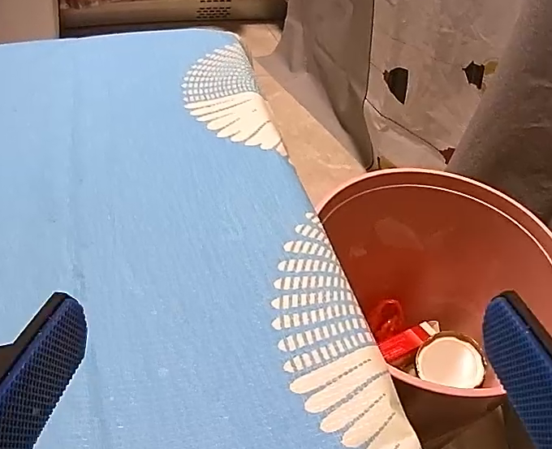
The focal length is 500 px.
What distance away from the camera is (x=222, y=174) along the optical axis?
1.285ft

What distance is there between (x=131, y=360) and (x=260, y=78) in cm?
99.9

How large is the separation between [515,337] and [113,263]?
27.0 centimetres

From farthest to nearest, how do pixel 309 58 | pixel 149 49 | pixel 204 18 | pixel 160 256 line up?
pixel 204 18 > pixel 309 58 > pixel 149 49 > pixel 160 256

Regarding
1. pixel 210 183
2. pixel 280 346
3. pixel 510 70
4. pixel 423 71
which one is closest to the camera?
pixel 280 346

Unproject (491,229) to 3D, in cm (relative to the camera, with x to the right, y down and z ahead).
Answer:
(21.8, 0.9, 47.5)

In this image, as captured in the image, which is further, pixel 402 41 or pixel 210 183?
pixel 402 41

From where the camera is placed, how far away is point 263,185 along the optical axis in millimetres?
384

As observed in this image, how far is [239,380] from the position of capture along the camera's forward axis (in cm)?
26.7

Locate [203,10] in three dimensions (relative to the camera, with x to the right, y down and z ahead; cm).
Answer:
(-21.6, -61.9, 135.2)

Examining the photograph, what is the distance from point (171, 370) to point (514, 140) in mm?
410

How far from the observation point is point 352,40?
887mm

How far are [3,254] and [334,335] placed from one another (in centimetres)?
22.4

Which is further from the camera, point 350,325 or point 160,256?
point 160,256

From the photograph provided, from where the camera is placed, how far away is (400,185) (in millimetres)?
481

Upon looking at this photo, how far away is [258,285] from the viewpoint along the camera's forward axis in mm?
317

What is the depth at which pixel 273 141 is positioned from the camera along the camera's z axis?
42.7 centimetres

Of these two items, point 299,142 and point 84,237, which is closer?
point 84,237

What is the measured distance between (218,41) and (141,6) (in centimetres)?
85.2

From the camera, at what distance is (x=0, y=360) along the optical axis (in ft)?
0.273

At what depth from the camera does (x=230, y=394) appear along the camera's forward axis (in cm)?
26.1

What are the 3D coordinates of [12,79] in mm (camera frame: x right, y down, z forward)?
(-288, -149, 472)

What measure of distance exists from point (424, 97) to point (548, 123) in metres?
0.260
